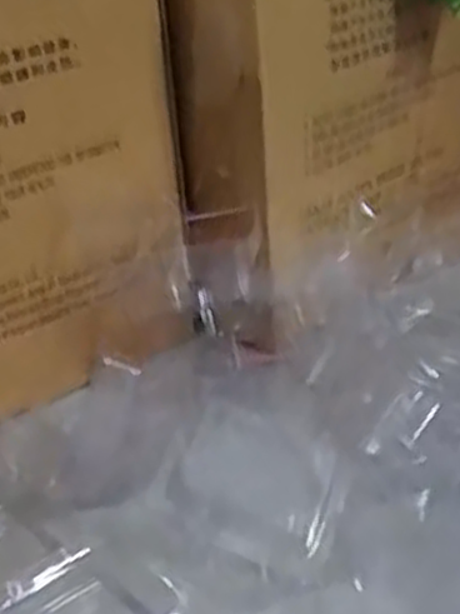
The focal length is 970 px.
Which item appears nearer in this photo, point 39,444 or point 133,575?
point 133,575

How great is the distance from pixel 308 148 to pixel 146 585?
0.303 metres

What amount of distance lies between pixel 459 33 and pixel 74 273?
34.1 cm

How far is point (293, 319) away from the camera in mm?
589

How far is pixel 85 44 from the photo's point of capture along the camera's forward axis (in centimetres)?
57.1

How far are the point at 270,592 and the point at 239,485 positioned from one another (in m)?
0.070

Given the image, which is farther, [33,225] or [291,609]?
[33,225]

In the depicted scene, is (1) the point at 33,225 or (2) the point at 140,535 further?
(1) the point at 33,225

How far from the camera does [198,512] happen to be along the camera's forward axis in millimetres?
512

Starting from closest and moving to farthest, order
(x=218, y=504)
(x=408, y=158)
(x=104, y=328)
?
(x=218, y=504) → (x=104, y=328) → (x=408, y=158)

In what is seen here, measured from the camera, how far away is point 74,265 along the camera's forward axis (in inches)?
24.13

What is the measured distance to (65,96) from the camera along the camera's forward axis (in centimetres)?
57.3

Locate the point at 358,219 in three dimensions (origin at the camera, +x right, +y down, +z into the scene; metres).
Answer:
(0.091, -0.063, 0.691)

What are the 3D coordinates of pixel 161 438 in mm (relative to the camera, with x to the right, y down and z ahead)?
(-39, 75, 555)

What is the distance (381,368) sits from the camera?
0.588m

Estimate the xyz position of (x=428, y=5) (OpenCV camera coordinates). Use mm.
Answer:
(139, -212, 675)

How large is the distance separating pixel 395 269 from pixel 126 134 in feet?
0.682

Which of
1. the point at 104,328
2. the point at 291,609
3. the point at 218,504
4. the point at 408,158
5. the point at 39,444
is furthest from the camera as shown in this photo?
the point at 408,158

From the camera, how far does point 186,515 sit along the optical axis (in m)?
0.509

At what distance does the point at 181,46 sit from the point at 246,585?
329 millimetres

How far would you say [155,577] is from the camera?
48.2cm

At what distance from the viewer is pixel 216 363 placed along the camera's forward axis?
58.9 centimetres

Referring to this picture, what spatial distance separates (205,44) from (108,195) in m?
0.113
